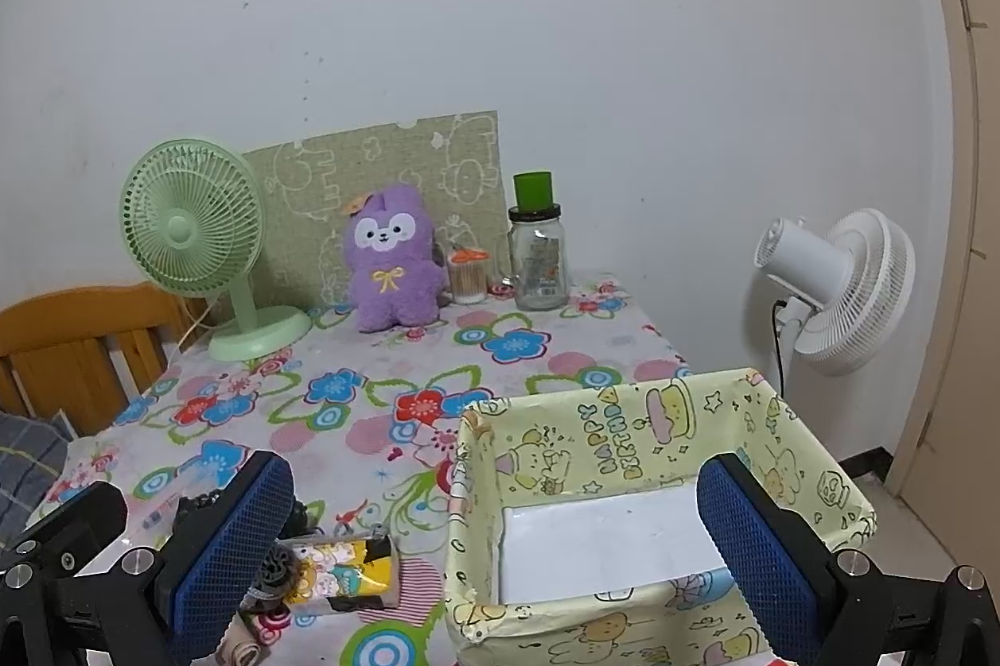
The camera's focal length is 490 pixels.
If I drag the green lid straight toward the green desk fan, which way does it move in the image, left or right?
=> left
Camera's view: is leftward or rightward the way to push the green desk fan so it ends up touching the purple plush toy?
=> rightward
